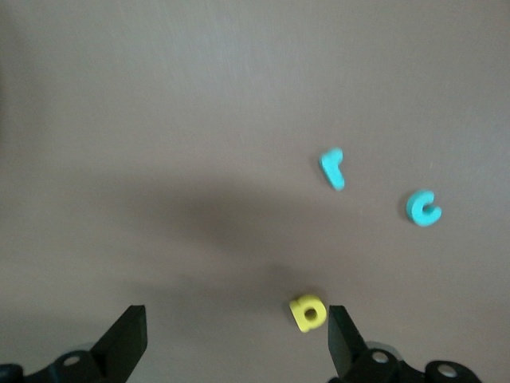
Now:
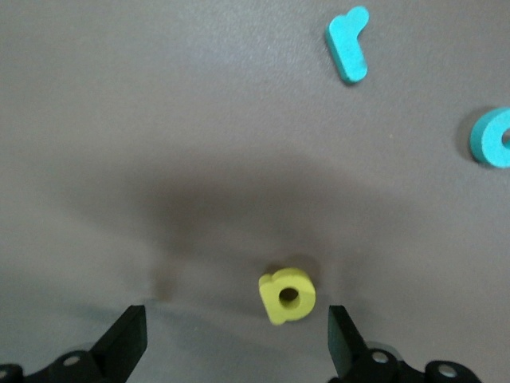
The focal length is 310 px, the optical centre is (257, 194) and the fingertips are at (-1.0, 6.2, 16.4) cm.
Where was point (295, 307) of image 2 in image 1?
[314, 320]
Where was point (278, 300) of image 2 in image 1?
[304, 316]
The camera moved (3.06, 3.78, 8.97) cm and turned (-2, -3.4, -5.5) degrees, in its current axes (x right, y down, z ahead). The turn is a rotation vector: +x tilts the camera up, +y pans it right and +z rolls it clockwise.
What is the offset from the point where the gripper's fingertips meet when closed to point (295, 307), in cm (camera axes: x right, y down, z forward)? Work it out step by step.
Match in image 1: (314, 320)
Lens distortion: small
Without the rotation = (314, 320) rotated by (2, 3.4, 5.5) degrees = (320, 315)
Shift in x = 320 - 295 = 25 px
Pixels from centre = 320 - 257 = 63 px
Depth = (focal length * move right - pixels from centre * move ahead) / shift = (310 * 3.06 - 63 * 8.97) / 25 = (948.6 - 565.11) / 25 = 383.49 / 25 = 15.3 cm
Right of the camera = (x - centre x) * depth / focal length = (295 - 257) * 15.3 / 310 = 1.9 cm
Down from the camera = (y - centre y) * depth / focal length = (307 - 194) * 15.3 / 310 = 5.6 cm
From the fingertips = (right, down, depth) - fingertips = (1.9, 5.6, 15.3) - (-1.0, 6.2, 16.4) = (2.9, -0.6, -1.1) cm
Would the fingertips close on that exact spot? maybe
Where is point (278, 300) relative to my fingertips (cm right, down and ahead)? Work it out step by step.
Match in image 1: (304, 316)
Lens distortion: small
Without the rotation = (304, 316) rotated by (2, 3.4, 5.5) degrees = (311, 310)
Shift in x = 311 - 278 = 33 px
Pixels from centre = 311 - 257 = 54 px
Depth = (focal length * move right - pixels from centre * move ahead) / shift = (310 * 3.06 - 54 * 8.97) / 33 = (948.6 - 484.38) / 33 = 464.22 / 33 = 14.1 cm
Right of the camera = (x - centre x) * depth / focal length = (278 - 257) * 14.1 / 310 = 1.0 cm
Down from the camera = (y - centre y) * depth / focal length = (300 - 194) * 14.1 / 310 = 4.8 cm
From the fingertips = (right, down, depth) - fingertips = (1.0, 4.8, 14.1) - (-1.0, 6.2, 16.4) = (2.0, -1.4, -2.3) cm
Would the fingertips close on that exact spot? maybe
